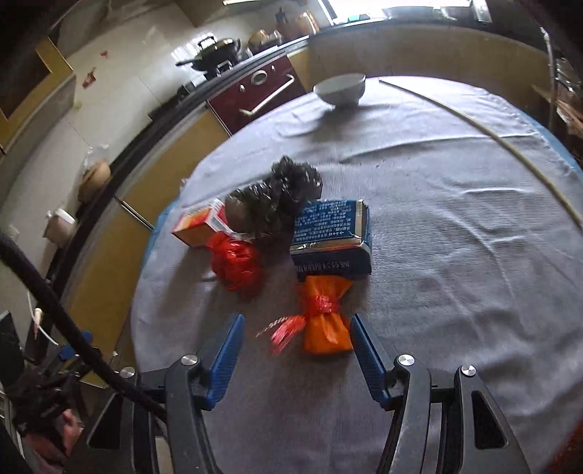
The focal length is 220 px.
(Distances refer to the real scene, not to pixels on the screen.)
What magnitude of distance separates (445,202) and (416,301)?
114mm

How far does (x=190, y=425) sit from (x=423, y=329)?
167mm

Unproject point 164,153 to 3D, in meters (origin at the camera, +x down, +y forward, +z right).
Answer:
(-0.301, 0.519, -0.379)

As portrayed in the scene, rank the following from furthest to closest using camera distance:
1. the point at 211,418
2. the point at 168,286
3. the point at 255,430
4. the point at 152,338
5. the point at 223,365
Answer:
the point at 168,286 → the point at 152,338 → the point at 211,418 → the point at 255,430 → the point at 223,365

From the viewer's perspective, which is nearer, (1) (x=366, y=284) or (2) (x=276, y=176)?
(1) (x=366, y=284)

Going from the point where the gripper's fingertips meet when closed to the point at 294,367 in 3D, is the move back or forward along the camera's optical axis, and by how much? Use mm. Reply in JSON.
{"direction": "forward", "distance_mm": 49}

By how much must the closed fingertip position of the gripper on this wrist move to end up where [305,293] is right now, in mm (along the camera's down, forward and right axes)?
(-6, 55, 7)

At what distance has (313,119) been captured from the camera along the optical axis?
413 mm

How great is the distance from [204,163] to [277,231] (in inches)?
17.29

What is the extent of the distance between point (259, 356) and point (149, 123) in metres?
1.266

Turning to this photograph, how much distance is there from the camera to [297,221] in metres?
0.209

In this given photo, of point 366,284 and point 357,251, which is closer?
point 357,251

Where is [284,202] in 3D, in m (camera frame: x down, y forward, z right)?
(-0.053, 0.217, -0.010)

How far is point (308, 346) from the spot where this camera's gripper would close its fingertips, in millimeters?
47

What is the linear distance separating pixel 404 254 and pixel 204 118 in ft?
2.361

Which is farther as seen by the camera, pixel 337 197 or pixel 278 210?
pixel 337 197

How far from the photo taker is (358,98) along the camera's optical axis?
363 millimetres

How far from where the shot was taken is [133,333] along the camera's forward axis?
0.302 metres

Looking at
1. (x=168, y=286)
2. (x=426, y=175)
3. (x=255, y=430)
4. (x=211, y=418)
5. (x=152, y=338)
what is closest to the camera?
(x=255, y=430)

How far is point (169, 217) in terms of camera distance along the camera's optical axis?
438 millimetres

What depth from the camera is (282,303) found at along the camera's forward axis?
21.8 centimetres

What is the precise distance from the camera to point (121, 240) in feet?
1.542

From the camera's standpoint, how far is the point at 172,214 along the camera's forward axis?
442 mm

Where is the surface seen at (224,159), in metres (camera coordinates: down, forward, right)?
(-0.236, 0.487, -0.170)

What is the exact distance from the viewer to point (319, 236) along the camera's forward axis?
0.614ft

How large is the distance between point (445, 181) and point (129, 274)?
2.351 ft

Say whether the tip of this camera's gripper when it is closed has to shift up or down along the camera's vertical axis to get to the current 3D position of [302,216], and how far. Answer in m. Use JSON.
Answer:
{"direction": "up", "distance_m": 0.074}
